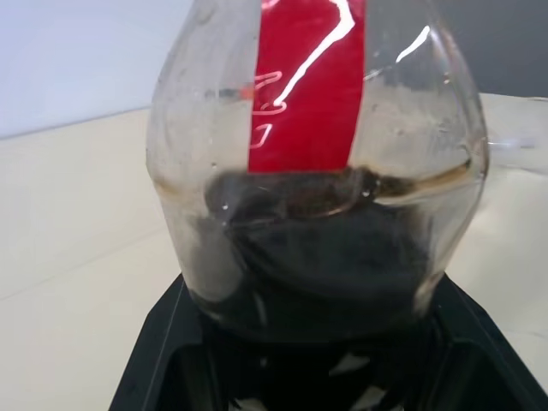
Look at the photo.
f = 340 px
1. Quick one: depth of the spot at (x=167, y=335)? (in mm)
About 65 millimetres.
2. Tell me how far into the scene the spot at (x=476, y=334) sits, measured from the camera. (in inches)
2.6 inches from the camera.
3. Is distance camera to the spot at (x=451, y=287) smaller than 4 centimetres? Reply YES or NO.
NO
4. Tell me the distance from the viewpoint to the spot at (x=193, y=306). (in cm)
7.0 centimetres.
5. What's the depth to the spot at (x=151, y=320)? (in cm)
About 6.9 centimetres.
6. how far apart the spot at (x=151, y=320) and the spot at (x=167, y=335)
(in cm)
Around 0.6 centimetres.
